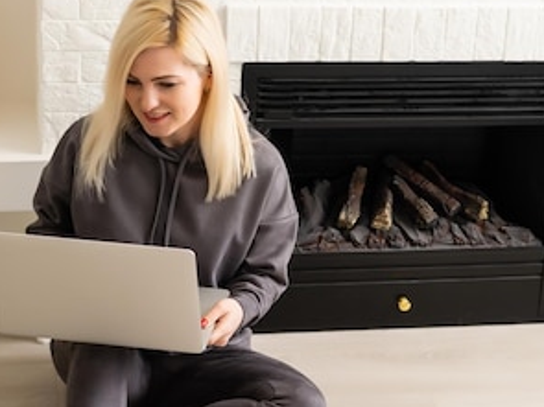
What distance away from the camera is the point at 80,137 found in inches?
115

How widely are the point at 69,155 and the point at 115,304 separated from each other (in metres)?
0.35

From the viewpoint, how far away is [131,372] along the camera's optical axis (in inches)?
116

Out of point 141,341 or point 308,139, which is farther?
point 308,139

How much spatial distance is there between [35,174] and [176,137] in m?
0.48

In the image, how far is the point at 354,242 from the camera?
11.5ft

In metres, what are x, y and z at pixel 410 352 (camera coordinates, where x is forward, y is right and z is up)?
(3.43, 0.30, -0.33)

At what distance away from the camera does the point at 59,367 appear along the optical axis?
119 inches

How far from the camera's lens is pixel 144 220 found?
114 inches

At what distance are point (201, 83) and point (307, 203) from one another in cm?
82

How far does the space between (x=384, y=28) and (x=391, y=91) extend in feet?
0.50

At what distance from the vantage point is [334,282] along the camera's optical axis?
3475mm

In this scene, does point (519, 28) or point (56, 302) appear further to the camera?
point (519, 28)

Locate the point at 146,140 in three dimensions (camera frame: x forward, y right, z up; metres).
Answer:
(2.86, -0.23, 0.11)

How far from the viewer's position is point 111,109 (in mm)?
2818

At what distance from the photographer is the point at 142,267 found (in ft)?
8.58

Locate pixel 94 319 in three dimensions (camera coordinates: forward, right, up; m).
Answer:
(2.74, -0.31, -0.20)

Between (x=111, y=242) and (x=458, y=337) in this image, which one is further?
(x=458, y=337)

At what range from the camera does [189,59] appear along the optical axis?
274cm

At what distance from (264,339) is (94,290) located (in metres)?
0.84

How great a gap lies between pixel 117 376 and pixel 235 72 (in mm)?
734
